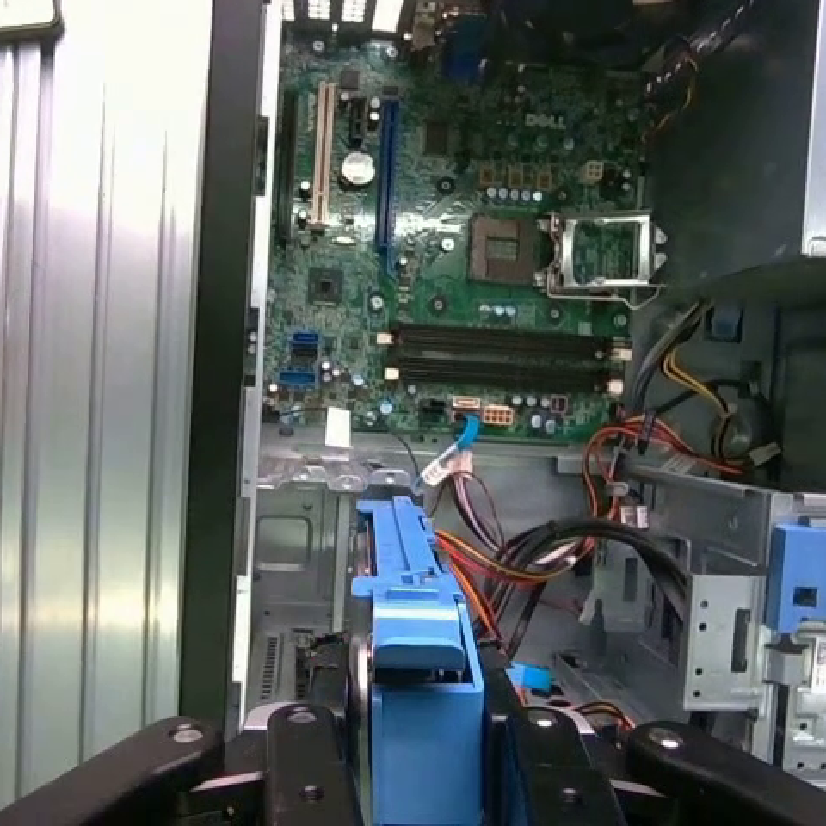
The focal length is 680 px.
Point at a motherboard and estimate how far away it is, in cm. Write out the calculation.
Pixel: (424, 171)
Endpoints: (444, 431), (466, 55)
Size in pixels = √((466 − 444)² + (431 − 55)²) = 377 px
True size ≈ 23.6 cm
Depth = focal length × true size / size in pixels = 680 × 23.6 / 377 = 42.6 cm
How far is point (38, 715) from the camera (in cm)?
44.0
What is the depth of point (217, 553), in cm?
27.1
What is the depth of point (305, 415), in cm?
43.0
